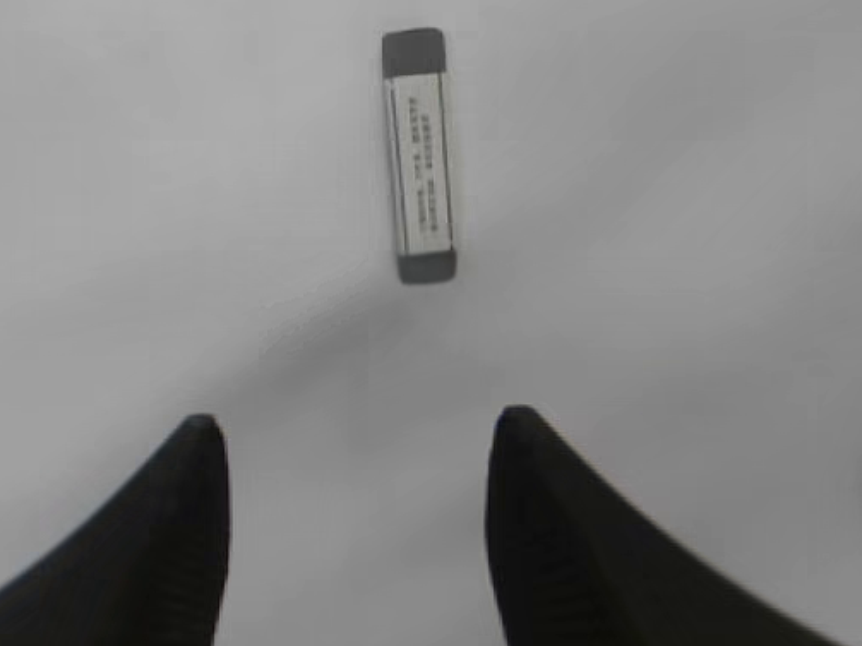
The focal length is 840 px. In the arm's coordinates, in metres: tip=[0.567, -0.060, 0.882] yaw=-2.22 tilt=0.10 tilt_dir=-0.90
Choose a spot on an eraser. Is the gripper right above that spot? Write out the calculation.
Eraser: at (420, 155)
Where the gripper would land: (347, 273)
Error right in the image: about 0.018 m
Error up in the image: about 0.030 m
Image right, in the arm's axes = (cos(yaw), sin(yaw)) = (cos(-2.22), sin(-2.22)) = (-0.605, -0.797)
Image up, in the arm's axes = (-sin(yaw), cos(yaw)) = (0.797, -0.605)
Move = error right * image right + error up * image up = 0.018 * (-0.605, -0.797) + 0.030 * (0.797, -0.605) = (0.013, -0.032) m
Target = tip + move = (0.567, -0.060) + (0.013, -0.032) = (0.580, -0.092) m
Distance to move = sqrt(0.013^2 + (-0.032)^2) = 0.035 m
Lined up (within 0.02 m)? 0.035 >= 0.02, so no
